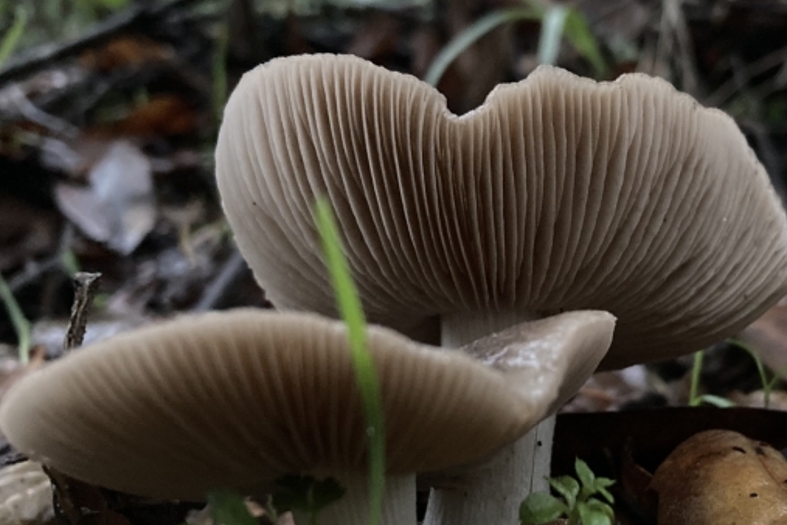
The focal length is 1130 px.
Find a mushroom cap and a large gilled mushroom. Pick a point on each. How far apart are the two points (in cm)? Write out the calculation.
Mushroom cap: pixel (281, 403), depth ≈ 13.4 cm
Large gilled mushroom: pixel (500, 233), depth ≈ 17.9 cm
Difference in the image plane ≈ 3.4 cm
Depth difference = 17.9 − 13.4 = 4.5 cm
Total distance = √(difference in the image plane² + depth difference²) = √(3.4² + 4.5²) = 5.6 cm
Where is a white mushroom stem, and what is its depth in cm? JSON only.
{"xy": [478, 519], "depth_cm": 18.3}
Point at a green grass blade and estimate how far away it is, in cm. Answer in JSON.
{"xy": [371, 413], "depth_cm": 12.5}
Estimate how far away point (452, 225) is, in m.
0.179
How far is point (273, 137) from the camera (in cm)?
17.0
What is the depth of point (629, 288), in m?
0.194
